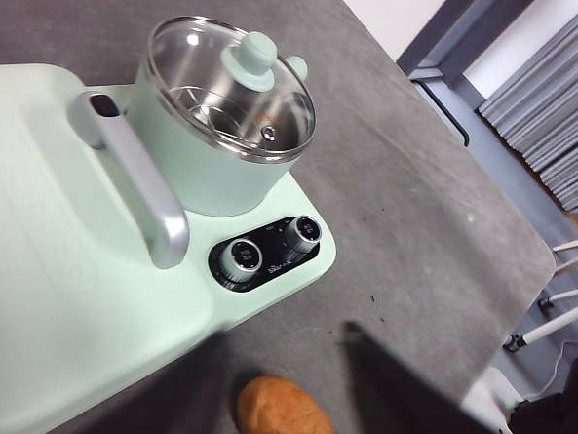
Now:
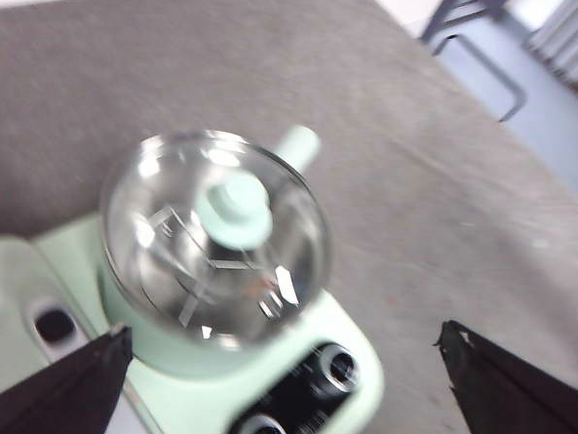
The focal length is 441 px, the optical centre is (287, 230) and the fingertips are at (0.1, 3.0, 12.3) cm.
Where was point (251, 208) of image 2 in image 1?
[267, 57]
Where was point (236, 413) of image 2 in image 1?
[222, 237]
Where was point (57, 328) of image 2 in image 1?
[106, 107]
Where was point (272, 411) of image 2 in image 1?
[252, 239]
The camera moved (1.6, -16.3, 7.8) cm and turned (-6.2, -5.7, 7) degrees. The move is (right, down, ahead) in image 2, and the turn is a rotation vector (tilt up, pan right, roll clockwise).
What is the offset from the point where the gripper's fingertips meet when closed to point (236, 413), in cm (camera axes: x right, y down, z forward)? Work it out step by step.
Match in image 1: (222, 237)
Lens distortion: small
Corrected for the turn = (222, 237) rotated by (6.2, 5.7, -7) degrees = (265, 195)
Disparity in y = 195 - 413 = -218 px
Pixels from centre = 195 - 230 = -35 px
Depth = (focal length · move down - pixels from centre · move ahead) / disparity = (441 · (-16.3) - (-35) · 7.8) / (-218) = (-7188.3 - (-273)) / (-218) = -6915.3 / (-218) = 31.7 cm
Right of the camera ≈ -3.6 cm
Down from the camera ≈ 13.0 cm
Offset = (right, down, depth) - fingertips = (-3.6, 13.0, 31.7) - (0.1, 3.0, 12.3) = (-3.7, 10.0, 19.4) cm
Would closing now pinch that exact spot? no
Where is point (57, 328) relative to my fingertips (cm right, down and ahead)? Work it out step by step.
Match in image 1: (106, 107)
Lens distortion: small
Corrected for the turn = (106, 107) rotated by (6.2, 5.7, -7) degrees = (134, 80)
Disparity in y = 80 - 328 = -248 px
Pixels from centre = 80 - 230 = -150 px
Depth = (focal length · move down - pixels from centre · move ahead) / disparity = (441 · (-16.3) - (-150) · 7.8) / (-248) = (-7188.3 - (-1170)) / (-248) = -6018.3 / (-248) = 24.3 cm
Right of the camera = (x - centre x) · depth / focal length = (57 - 287) · 24.3 / 441 = -12.7 cm
Down from the camera = (y - centre y) · depth / focal length = (328 - 230) · 24.3 / 441 = 5.4 cm
Offset = (right, down, depth) - fingertips = (-12.7, 5.4, 24.3) - (0.1, 3.0, 12.3) = (-12.8, 2.4, 12.0) cm
Would closing now pinch that exact spot? no
